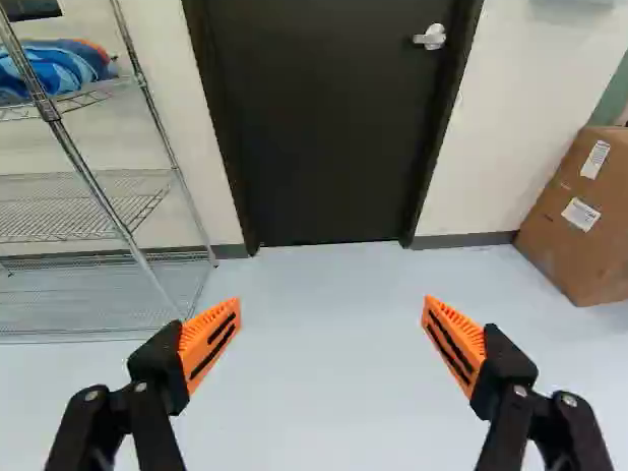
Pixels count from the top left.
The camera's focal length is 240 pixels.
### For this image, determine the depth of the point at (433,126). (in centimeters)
Approx. 106 centimeters.

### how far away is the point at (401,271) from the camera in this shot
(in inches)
Approx. 50 inches.

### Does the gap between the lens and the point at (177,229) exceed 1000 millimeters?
Yes.

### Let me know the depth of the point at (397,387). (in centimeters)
Approx. 83 centimeters.

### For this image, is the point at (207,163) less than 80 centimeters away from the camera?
No.

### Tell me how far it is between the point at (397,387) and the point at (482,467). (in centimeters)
Approx. 93 centimeters.

